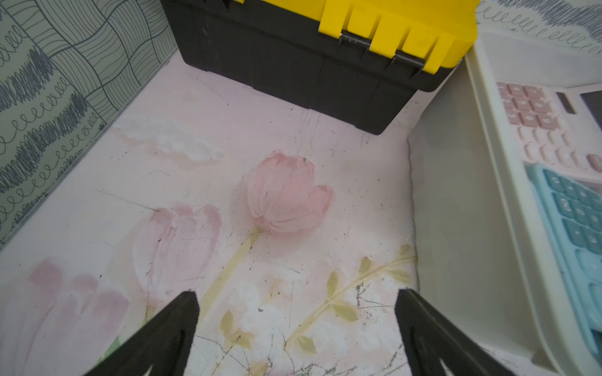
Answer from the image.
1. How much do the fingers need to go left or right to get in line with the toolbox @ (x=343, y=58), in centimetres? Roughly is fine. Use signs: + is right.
+5
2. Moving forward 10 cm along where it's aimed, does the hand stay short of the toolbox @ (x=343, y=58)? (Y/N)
Y
